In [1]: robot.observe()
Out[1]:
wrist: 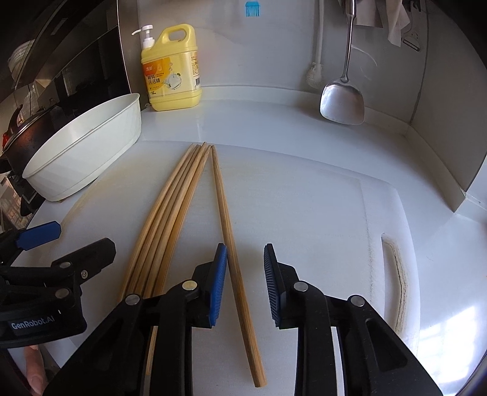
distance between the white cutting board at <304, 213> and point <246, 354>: 121 millimeters
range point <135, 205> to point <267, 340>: 170 millimeters
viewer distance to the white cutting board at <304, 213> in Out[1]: 158 millimeters
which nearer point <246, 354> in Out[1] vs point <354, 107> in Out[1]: point <246, 354> in Out[1]
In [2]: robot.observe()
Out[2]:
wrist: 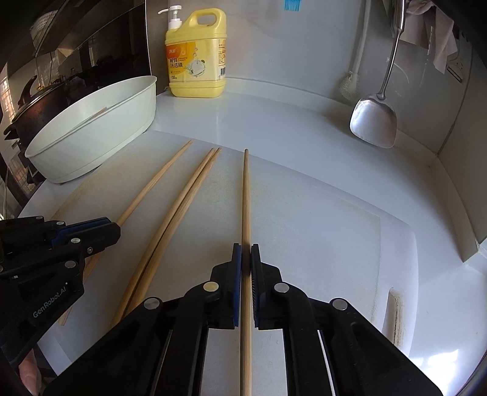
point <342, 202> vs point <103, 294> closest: point <103, 294>
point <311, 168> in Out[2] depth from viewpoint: 213 millimeters
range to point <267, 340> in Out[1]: 93 millimeters
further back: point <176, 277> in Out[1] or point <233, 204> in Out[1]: point <233, 204> in Out[1]
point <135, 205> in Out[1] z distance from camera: 170 millimeters
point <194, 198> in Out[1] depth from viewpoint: 172 millimeters
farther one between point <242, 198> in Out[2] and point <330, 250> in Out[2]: point <242, 198> in Out[2]
